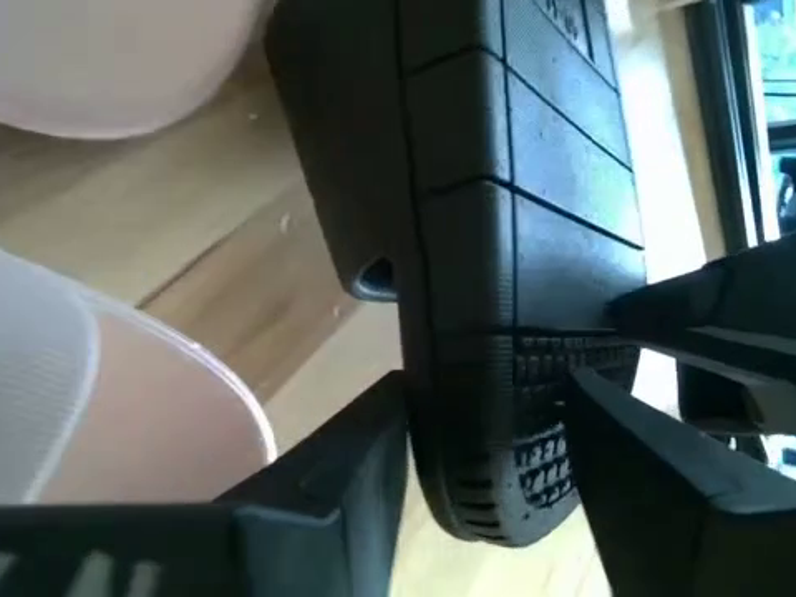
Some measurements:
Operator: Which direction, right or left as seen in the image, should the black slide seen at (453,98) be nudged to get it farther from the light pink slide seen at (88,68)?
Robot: right
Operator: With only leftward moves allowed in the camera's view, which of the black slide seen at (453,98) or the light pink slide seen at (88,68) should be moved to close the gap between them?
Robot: the black slide
